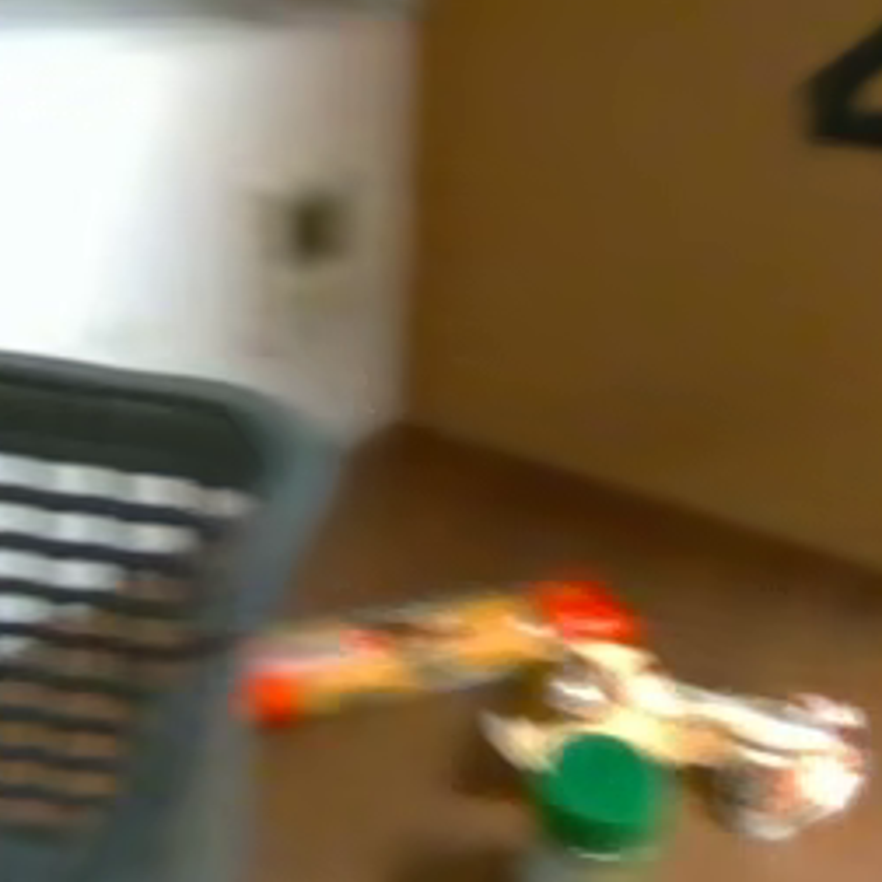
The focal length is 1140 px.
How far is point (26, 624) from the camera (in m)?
0.523
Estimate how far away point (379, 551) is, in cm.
90.3
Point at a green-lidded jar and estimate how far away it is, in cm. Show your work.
Pixel: (603, 789)
Endpoints: (539, 823), (658, 851)
Span in the image = √((658 - 539)² + (851 - 823)²) = 122 px
Physical span ≈ 6.0 cm
Depth = focal length · physical span / span in the image = 1140 · 6.0 / 122 = 56.1 cm
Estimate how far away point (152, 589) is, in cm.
49.7
